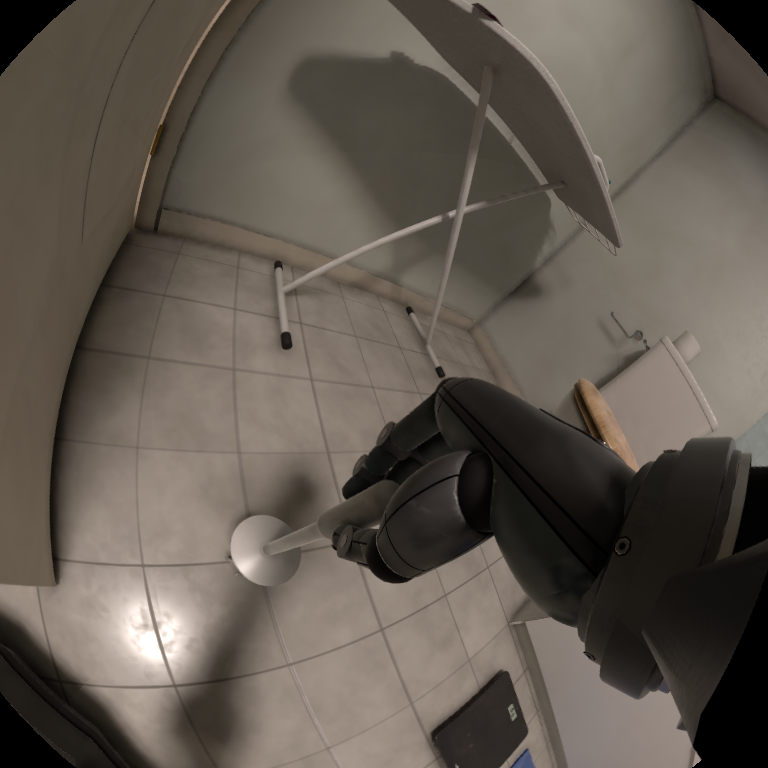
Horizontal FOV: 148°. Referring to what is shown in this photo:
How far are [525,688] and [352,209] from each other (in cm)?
161.7

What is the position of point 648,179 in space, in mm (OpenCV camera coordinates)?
(1352, -1045, 814)

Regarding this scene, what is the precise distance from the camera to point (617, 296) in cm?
103.0

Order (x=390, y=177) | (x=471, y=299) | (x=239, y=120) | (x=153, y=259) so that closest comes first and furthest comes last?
(x=239, y=120) < (x=153, y=259) < (x=390, y=177) < (x=471, y=299)

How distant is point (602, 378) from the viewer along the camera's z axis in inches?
42.54

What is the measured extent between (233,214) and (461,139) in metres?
0.77

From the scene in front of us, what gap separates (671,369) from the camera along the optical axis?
0.72 meters

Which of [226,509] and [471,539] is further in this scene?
[226,509]

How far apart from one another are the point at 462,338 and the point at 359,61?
1.36m

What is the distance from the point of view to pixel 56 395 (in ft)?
0.90

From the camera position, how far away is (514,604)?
66.4cm

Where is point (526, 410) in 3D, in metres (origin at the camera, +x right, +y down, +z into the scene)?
(0.047, 0.009, 0.090)

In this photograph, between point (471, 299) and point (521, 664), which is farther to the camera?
point (471, 299)

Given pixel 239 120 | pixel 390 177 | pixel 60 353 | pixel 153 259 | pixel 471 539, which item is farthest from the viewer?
pixel 390 177

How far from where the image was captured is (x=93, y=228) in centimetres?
30.0

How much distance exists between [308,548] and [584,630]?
0.54m

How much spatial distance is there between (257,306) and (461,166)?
2.677 feet

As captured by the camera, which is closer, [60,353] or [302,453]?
[60,353]

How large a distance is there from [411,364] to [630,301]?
106.3cm

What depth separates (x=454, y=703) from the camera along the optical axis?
37.6 centimetres

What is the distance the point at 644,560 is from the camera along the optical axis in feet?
0.10

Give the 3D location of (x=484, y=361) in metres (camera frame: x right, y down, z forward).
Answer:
(0.554, -0.124, 1.569)

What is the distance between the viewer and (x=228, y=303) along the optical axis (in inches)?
27.40
